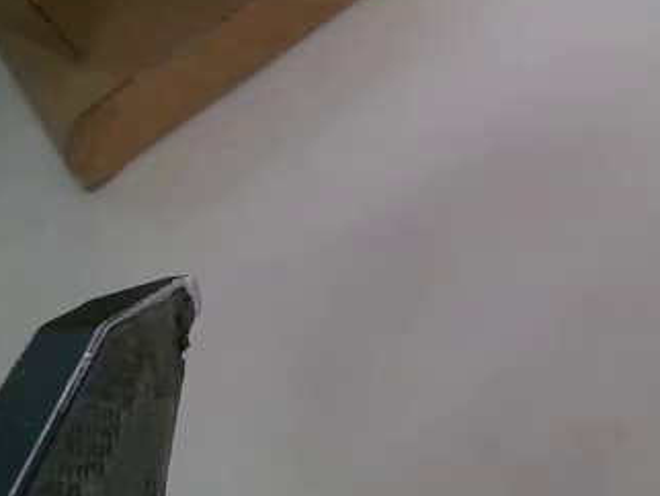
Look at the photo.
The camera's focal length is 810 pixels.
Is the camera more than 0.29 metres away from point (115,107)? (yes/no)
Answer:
No.
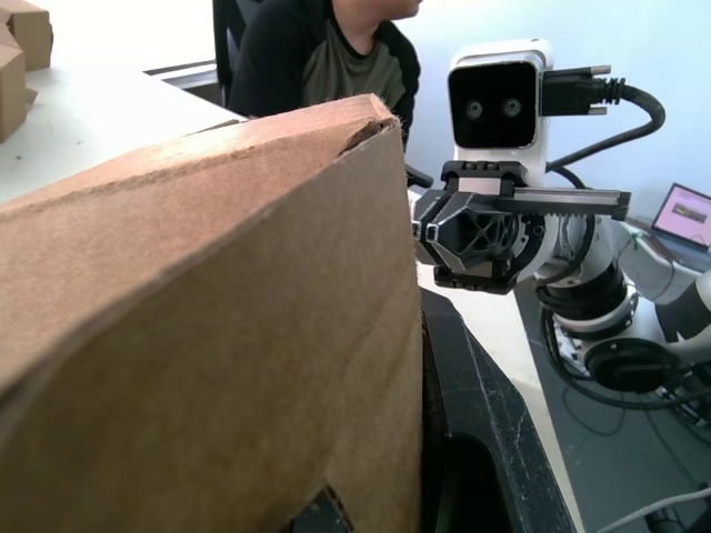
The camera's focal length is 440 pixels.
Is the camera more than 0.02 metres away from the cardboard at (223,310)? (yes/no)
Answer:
Yes.
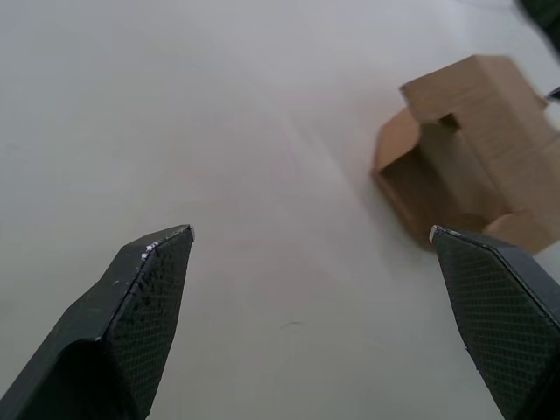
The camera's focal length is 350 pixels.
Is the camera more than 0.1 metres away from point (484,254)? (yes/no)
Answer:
No.
